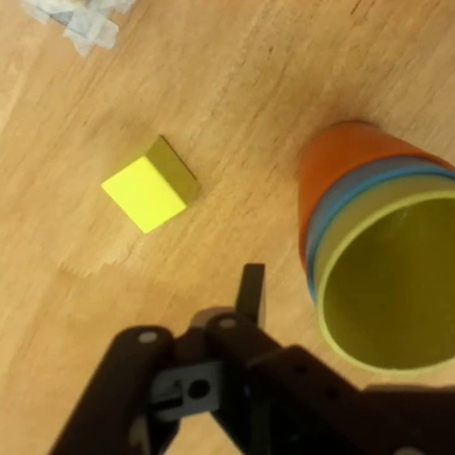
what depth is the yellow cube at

0.232 m.

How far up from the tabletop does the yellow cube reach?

0.029 m.

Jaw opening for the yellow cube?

0.039 m.

